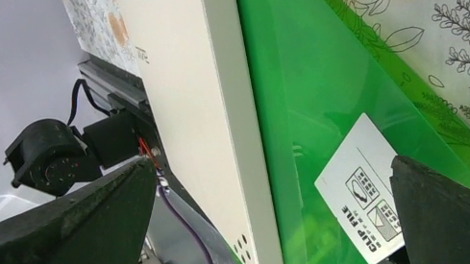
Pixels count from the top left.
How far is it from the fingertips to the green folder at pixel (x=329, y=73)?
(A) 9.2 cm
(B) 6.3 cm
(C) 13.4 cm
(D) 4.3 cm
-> B
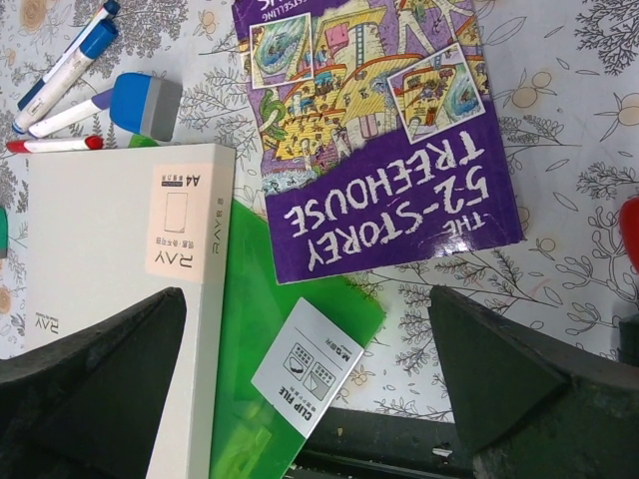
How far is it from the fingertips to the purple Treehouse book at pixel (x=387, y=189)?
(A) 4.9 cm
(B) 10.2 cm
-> B
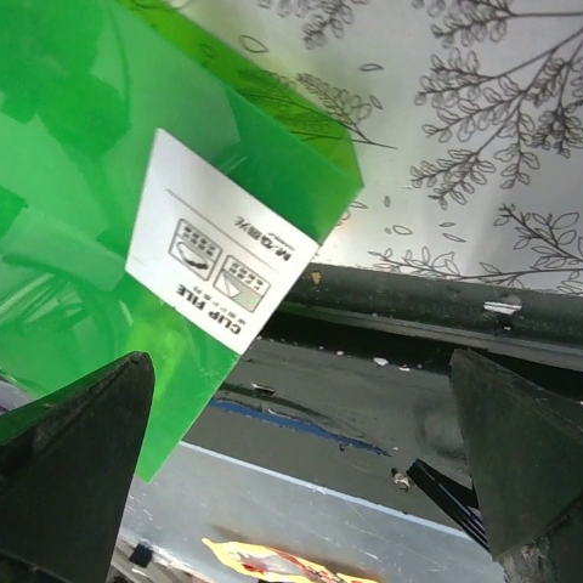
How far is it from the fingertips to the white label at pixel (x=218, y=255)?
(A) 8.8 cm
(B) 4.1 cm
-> B
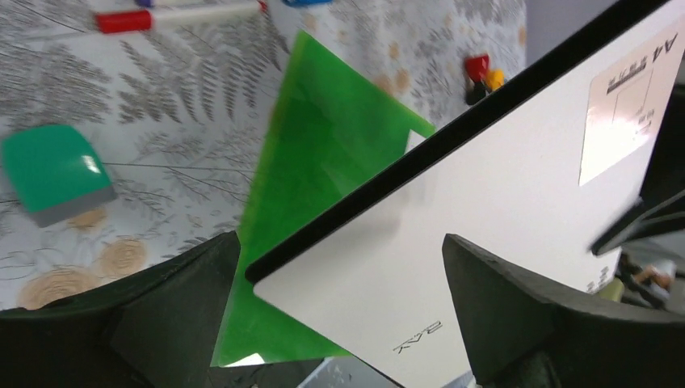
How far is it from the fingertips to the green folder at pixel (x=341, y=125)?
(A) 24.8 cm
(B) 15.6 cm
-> A
